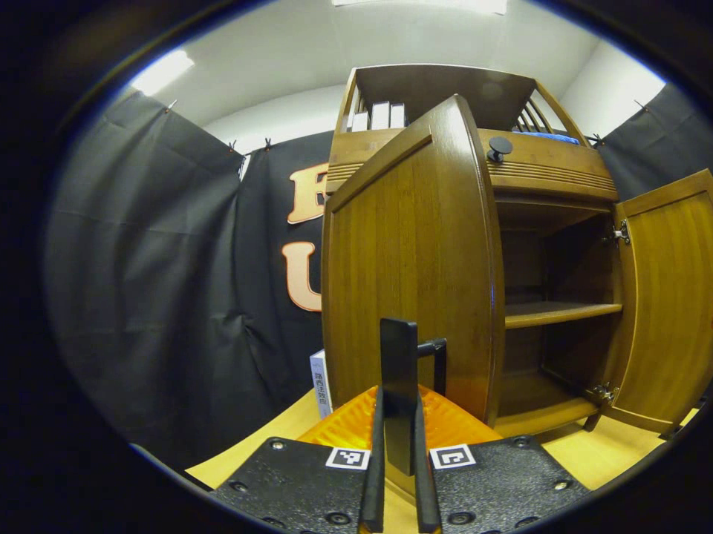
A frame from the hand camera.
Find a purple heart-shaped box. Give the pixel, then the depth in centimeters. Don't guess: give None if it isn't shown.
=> None
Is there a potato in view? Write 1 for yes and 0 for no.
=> 0
